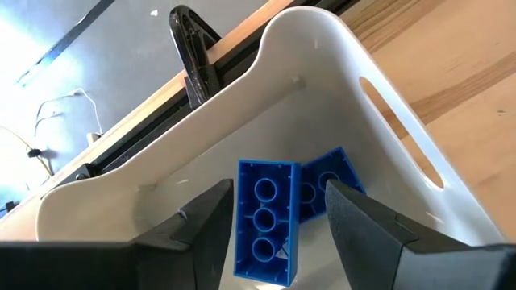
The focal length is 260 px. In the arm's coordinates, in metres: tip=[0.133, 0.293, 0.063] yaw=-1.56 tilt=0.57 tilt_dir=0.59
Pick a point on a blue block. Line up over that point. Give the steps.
Blue block: at (266, 221)
Spot straight below the gripper: (298, 189)
Gap right in the image: about -0.018 m
Gap up in the image: about -0.018 m
Image right, in the arm's axes = (cos(yaw), sin(yaw)) = (cos(-1.56), sin(-1.56)) = (0.011, -1.000)
Image up, in the arm's axes = (-sin(yaw), cos(yaw)) = (1.000, 0.011)
Move = gap right * image right + gap up * image up = -0.018 * (0.011, -1.000) + (-0.018) * (1.000, 0.011) = (-0.018, 0.018) m
Target = tip + move = (0.133, 0.293) + (-0.018, 0.018) = (0.115, 0.311) m
Length of the move = sqrt((-0.018)^2 + 0.018^2) = 0.025 m
Lined up to begin with (within 0.02 m)? 0.025 >= 0.02, so no
